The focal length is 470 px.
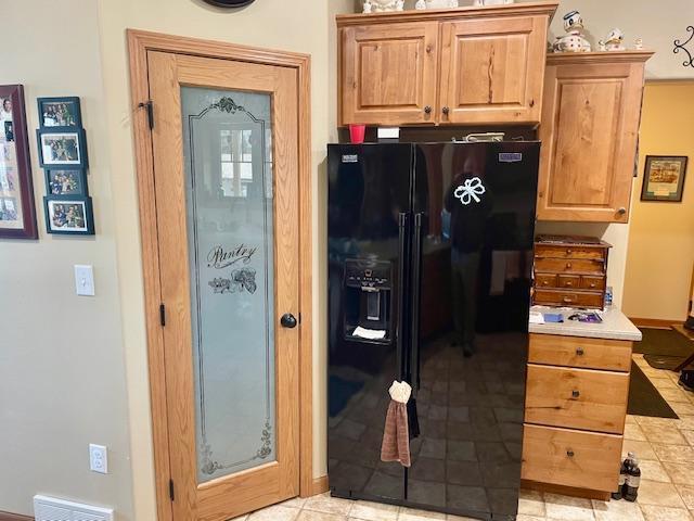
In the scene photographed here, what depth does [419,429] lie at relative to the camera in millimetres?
2352

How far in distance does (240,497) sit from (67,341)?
1137 millimetres

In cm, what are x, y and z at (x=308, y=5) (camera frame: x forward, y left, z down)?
(222, 18, -119)

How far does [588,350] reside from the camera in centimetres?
232

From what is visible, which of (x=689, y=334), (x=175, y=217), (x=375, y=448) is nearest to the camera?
(x=175, y=217)

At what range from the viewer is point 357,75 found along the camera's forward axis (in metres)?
2.36

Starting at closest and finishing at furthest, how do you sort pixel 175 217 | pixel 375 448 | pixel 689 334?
pixel 175 217, pixel 375 448, pixel 689 334

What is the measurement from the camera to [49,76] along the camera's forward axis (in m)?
1.87

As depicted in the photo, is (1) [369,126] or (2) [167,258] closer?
(2) [167,258]

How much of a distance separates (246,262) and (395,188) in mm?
788

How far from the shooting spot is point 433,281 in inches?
88.0

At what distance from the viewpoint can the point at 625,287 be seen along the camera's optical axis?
5.45 m

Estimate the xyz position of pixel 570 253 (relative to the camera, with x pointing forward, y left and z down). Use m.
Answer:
(2.61, -1.23, -0.04)

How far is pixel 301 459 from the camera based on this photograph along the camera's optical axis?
2523 millimetres

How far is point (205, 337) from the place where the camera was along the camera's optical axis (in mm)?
2229

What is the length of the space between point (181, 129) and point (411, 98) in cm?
109

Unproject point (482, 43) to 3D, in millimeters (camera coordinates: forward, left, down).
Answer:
(2230, -635, -1017)

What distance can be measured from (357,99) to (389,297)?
1006 mm

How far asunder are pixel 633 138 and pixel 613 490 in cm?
179

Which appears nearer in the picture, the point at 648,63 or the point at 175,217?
the point at 175,217

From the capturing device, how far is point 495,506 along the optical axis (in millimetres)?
2350

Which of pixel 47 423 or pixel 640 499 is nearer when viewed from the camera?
pixel 47 423

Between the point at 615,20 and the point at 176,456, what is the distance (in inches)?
129
